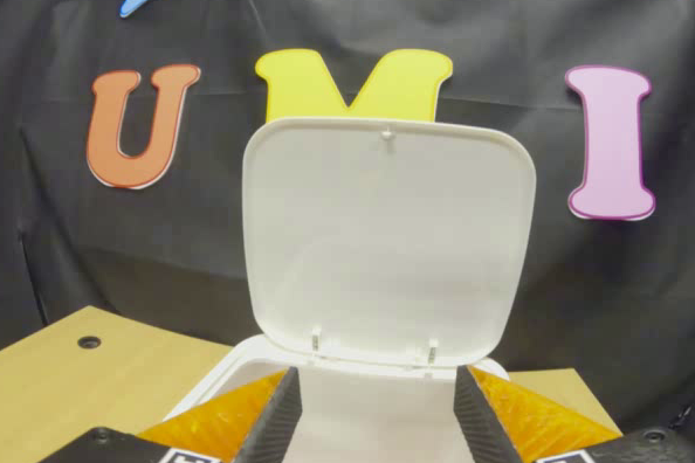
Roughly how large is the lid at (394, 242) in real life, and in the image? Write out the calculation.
Real span: about 19.0 cm
Endpoints: (245, 233), (524, 250)
Span in pixels = sqrt((524 - 245)^2 + (250 - 233)^2) = 280 px
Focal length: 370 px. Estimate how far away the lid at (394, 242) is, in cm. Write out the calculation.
Depth = focal length * real span / span in pixels = 370 * 19.0 / 280 = 25.1 cm
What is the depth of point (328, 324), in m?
0.265
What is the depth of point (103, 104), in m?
0.654
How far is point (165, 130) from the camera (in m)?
0.655
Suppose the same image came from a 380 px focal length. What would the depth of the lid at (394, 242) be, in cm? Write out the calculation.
Depth = focal length * real span / span in pixels = 380 * 19.0 / 280 = 25.8 cm
